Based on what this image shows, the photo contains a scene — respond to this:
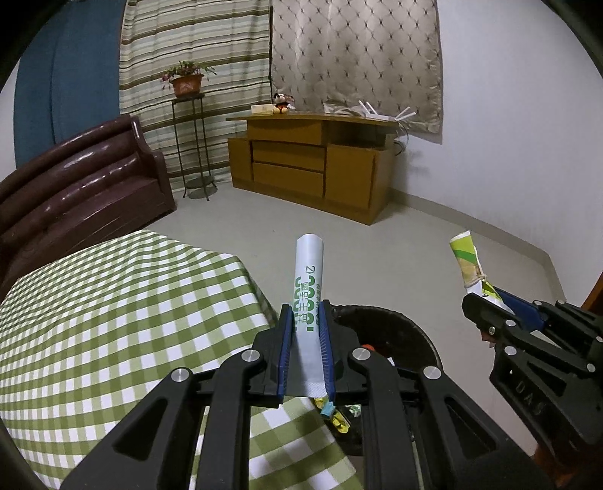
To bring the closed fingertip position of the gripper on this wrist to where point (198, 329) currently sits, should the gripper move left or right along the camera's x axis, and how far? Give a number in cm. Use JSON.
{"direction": "left", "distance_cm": 9.4}

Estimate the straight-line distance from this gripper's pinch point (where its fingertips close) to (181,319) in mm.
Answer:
134

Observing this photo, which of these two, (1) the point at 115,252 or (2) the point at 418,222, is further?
(2) the point at 418,222

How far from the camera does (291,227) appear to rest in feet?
4.588

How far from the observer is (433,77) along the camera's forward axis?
981 mm

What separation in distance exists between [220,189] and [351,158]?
1242 mm

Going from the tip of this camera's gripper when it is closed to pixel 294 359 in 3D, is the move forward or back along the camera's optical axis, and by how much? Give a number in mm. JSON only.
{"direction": "back", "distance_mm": 23}

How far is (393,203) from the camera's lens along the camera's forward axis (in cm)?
168.7

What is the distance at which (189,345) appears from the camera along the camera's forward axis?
170 millimetres

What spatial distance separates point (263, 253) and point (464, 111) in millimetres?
1555

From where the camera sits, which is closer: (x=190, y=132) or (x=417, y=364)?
(x=417, y=364)

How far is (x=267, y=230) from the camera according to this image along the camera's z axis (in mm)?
1375

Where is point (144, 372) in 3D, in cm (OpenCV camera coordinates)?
(-13.5, 10.1, 14.3)

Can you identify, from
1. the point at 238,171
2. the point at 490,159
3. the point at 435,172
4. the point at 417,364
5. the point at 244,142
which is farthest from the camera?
the point at 238,171

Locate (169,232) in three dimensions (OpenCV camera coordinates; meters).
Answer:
(-0.920, -0.144, 1.385)

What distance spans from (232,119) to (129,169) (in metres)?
0.974

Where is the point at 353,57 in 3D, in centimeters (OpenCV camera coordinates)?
(35.1, -140.3, 118.3)

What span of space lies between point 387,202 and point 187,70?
1.859 metres

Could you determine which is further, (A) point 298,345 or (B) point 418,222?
(B) point 418,222

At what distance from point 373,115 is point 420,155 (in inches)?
16.98

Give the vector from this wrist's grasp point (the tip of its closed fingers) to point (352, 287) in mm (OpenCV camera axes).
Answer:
(215, 113, 879)

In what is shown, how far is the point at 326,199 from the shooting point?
1.481m

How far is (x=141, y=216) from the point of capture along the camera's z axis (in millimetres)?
1391

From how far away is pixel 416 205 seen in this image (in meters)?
1.614

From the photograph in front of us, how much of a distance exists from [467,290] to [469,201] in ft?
5.362

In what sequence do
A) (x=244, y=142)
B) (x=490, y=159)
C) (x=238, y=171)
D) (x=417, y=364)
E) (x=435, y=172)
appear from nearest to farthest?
(x=417, y=364) < (x=490, y=159) < (x=435, y=172) < (x=244, y=142) < (x=238, y=171)

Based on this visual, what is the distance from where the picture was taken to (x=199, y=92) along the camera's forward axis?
133.3 centimetres
